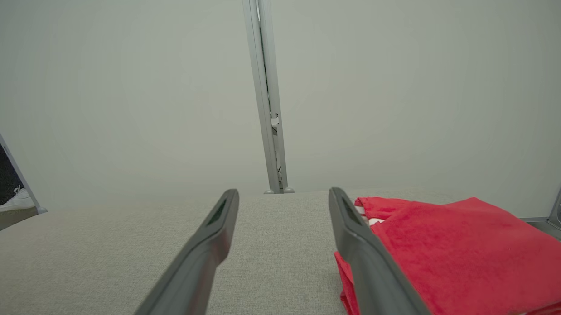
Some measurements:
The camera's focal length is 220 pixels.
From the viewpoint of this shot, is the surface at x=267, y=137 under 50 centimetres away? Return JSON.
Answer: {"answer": false}
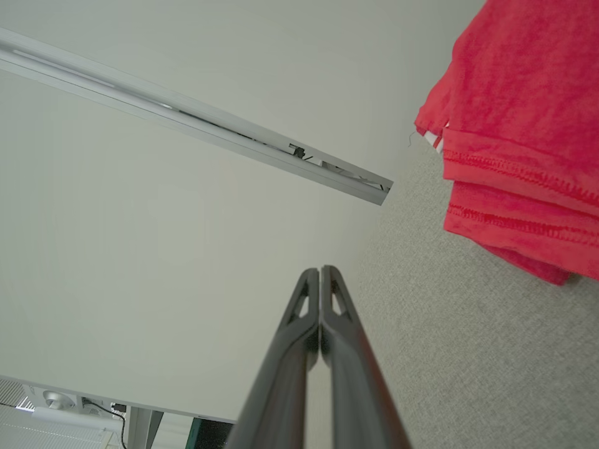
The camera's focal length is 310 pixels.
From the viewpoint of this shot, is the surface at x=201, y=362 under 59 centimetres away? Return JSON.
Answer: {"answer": false}
